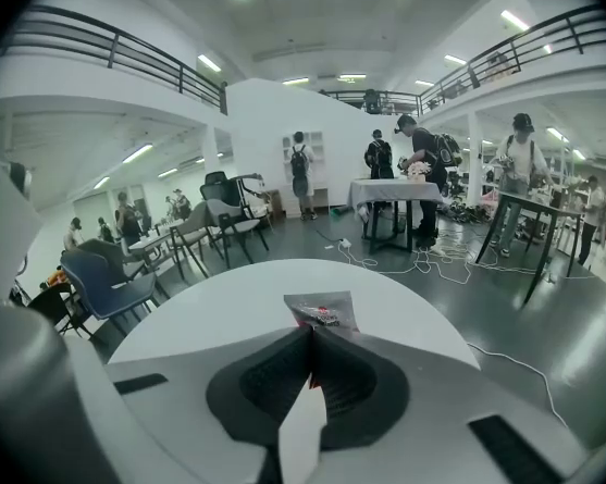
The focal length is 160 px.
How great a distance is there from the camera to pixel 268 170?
4165mm

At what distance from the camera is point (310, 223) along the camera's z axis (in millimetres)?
3357

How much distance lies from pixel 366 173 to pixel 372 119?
1555mm

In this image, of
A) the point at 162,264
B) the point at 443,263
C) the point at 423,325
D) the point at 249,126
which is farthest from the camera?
the point at 249,126

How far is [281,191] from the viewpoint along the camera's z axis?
435.8 centimetres

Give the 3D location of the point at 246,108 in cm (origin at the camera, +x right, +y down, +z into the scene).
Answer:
(-155.8, -359.0, 362.2)

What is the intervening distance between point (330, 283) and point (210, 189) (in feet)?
8.641

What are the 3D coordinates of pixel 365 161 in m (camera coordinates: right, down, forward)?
(1.646, -2.174, 3.994)

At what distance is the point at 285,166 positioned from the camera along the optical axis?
13.355 feet

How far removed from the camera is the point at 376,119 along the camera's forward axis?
365.6 cm

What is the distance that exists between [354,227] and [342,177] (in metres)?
1.966

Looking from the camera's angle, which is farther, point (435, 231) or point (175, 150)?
point (175, 150)

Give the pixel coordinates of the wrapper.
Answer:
[322,311]

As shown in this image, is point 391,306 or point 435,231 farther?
point 435,231

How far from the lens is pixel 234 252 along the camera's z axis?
2398 millimetres

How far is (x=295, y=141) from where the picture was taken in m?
3.189

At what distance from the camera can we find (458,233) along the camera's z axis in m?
2.081

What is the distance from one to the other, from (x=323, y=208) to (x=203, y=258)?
10.497 ft
